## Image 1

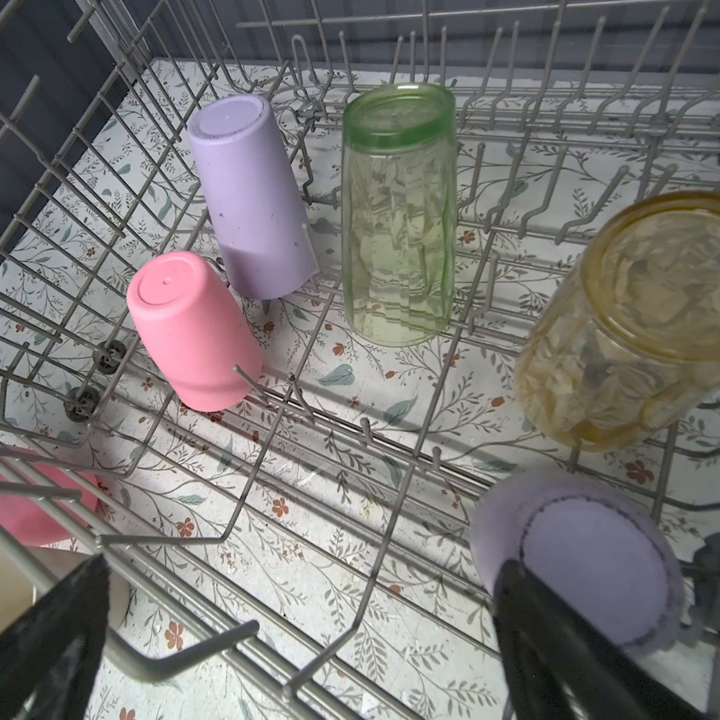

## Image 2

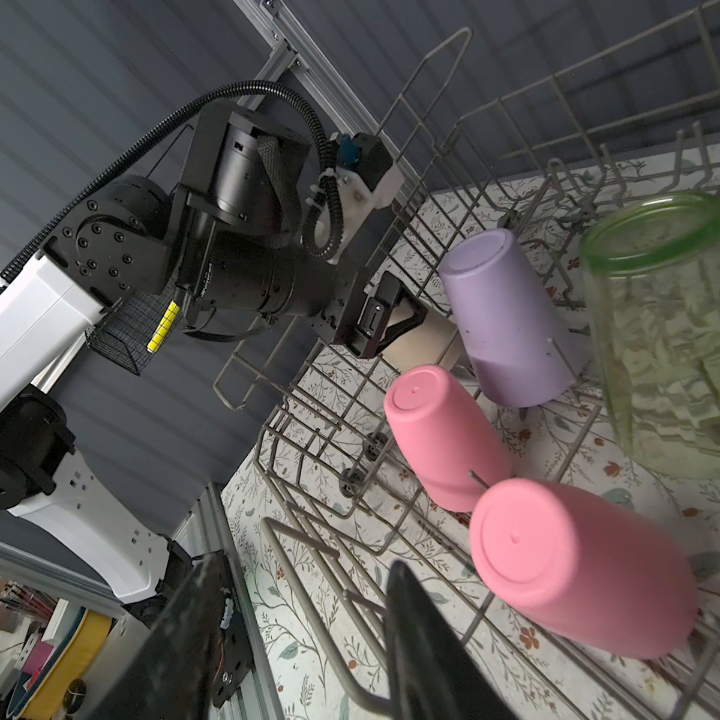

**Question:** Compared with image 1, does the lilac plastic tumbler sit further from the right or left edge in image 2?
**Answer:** left

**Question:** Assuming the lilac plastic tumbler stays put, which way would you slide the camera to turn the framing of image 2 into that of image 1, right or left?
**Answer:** right

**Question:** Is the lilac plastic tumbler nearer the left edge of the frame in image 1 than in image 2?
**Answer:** yes

